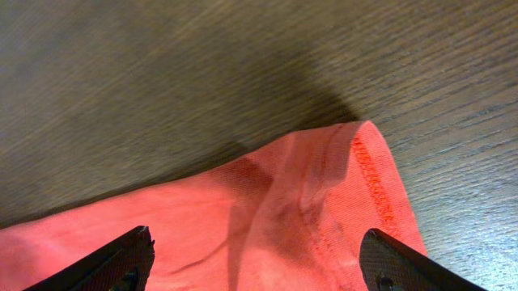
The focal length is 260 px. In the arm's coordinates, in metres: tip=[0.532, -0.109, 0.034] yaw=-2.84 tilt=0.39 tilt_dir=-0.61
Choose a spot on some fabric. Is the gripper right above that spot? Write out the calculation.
Fabric: pixel (286, 225)
Going straight down, the gripper lands at: (266, 221)
Offset right in the image ≈ 0.009 m
Offset up in the image ≈ -0.003 m
Image right, in the arm's axes = (cos(yaw), sin(yaw)) = (cos(-2.84), sin(-2.84)) = (-0.955, -0.297)
Image up, in the arm's axes = (-sin(yaw), cos(yaw)) = (0.297, -0.955)
Move = offset right × image right + offset up × image up = 0.009 × (-0.955, -0.297) + (-0.003) × (0.297, -0.955) = (-0.009, 0.000) m
New position = tip + move = (0.532, -0.109) + (-0.009, 0.000) = (0.523, -0.109) m
Length of the move = √((-0.009)² + 0.000²) = 0.009 m
Lined up (within 0.02 m)? 0.009 < 0.02, so yes
